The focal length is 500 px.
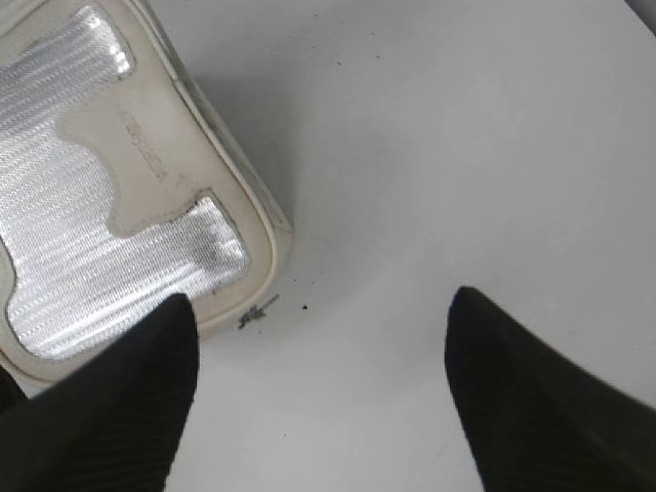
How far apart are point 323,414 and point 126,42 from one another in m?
0.266

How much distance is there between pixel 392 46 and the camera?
1.269 feet

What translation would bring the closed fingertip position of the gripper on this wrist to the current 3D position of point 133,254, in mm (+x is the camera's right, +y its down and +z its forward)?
(-88, -13, 109)

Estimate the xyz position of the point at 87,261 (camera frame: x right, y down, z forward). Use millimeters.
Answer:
(-110, 16, 230)

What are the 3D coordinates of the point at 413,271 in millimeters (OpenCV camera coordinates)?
(61, 32, 369)

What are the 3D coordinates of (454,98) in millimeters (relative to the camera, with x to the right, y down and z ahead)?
(94, -98, 384)

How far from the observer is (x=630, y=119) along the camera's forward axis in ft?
1.261

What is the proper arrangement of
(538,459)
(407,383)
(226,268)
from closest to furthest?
1. (538,459)
2. (226,268)
3. (407,383)

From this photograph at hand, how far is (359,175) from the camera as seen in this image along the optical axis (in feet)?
1.234

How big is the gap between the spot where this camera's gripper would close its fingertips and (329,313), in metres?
0.247

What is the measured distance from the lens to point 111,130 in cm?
23.8

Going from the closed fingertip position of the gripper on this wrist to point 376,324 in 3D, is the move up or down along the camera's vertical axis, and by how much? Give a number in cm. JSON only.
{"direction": "down", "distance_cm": 4.5}

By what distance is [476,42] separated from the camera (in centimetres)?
38.8

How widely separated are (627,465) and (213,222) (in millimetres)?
196

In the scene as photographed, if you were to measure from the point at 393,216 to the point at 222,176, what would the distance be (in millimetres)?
172

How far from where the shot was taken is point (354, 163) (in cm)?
37.7

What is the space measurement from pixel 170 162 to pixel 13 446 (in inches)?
7.22

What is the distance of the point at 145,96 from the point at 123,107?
0.011m

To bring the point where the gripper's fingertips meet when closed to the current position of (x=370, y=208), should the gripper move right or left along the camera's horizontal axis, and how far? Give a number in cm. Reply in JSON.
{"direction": "right", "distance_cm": 3.1}

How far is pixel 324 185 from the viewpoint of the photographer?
1.230 feet

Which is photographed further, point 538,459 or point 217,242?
point 217,242

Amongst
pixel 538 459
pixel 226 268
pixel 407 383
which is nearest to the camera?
pixel 538 459

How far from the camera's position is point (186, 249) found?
229 millimetres

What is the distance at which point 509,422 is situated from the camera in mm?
89

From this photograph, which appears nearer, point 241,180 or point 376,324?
point 241,180

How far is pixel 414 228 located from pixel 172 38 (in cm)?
23.2

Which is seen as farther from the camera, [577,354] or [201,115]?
[577,354]
